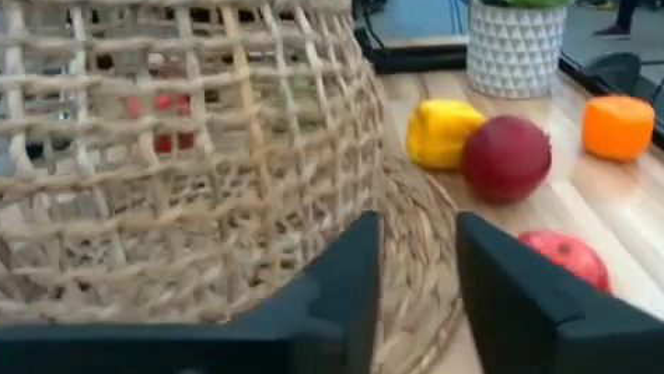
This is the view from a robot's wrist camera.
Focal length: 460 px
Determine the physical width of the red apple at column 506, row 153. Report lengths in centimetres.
8.3
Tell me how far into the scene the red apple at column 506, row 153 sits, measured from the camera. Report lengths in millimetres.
404
